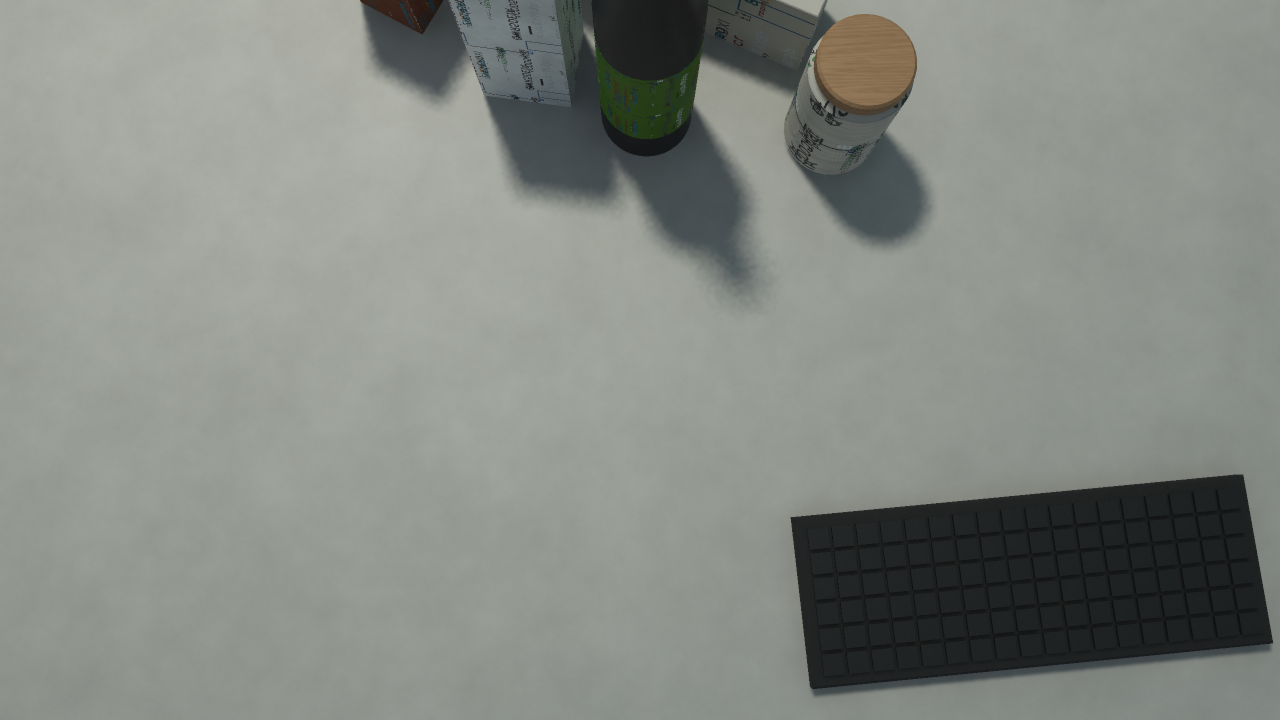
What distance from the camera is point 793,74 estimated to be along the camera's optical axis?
0.820 meters

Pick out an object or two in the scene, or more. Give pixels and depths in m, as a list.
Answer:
- jar [849, 93]: 0.672 m

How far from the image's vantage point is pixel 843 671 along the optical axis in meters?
0.737

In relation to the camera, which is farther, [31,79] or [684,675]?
[31,79]

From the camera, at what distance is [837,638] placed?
740mm

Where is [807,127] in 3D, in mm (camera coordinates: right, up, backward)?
(128, 177, -739)

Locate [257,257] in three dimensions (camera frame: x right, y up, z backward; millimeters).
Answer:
(-314, 84, -795)

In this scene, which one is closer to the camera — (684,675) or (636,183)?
(684,675)

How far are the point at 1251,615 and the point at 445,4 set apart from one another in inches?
32.00

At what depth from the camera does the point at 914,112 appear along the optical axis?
81.6cm

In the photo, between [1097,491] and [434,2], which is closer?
[1097,491]

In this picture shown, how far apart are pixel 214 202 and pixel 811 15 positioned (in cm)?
50.3

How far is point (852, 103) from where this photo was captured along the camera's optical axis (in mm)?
672

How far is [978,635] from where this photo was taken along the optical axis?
2.440 ft

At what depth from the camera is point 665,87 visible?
0.676 m

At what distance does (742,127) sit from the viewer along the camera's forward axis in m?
0.813

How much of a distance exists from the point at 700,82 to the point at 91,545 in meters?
0.617

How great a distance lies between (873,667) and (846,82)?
0.433 m
